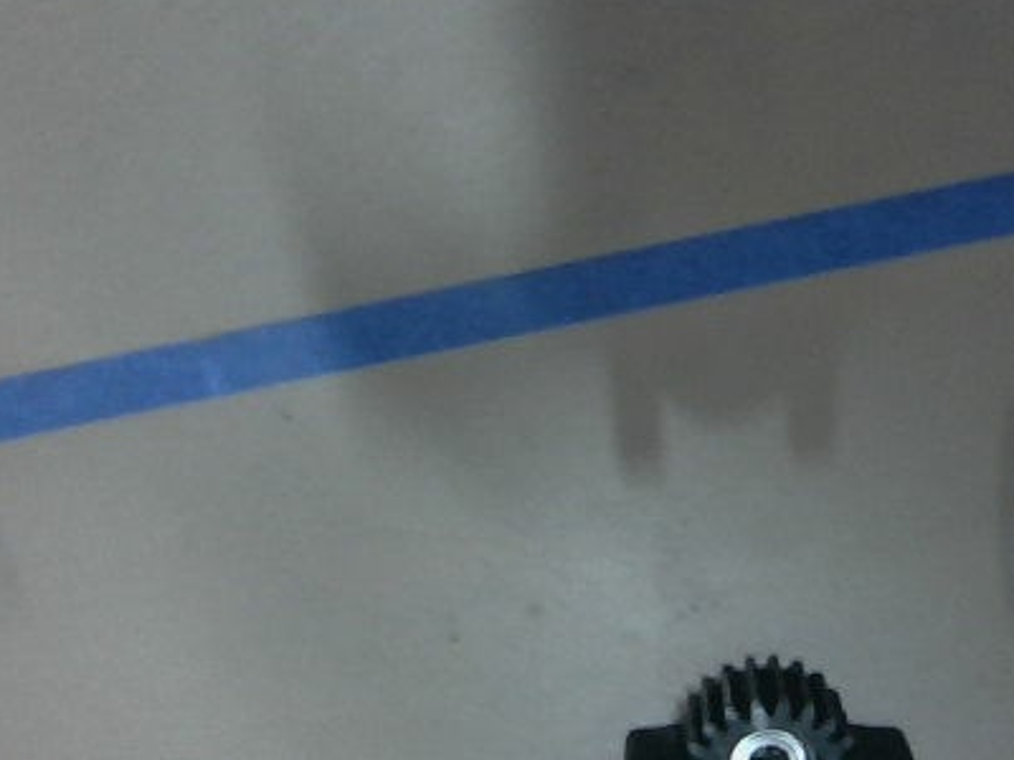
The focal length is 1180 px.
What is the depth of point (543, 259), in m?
0.181
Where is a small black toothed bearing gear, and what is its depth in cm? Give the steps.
Position in the image: (764, 723)
Endpoints: (691, 758), (850, 745)
Size in the image = sqrt((850 - 691)**2 + (758 - 745)**2) = 160 px
Physical size ~ 2.1 cm
Depth = focal length * physical size / size in the image = 1180 * 2.1 / 160 = 15.5 cm
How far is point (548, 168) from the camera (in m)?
0.176
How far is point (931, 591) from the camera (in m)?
0.206
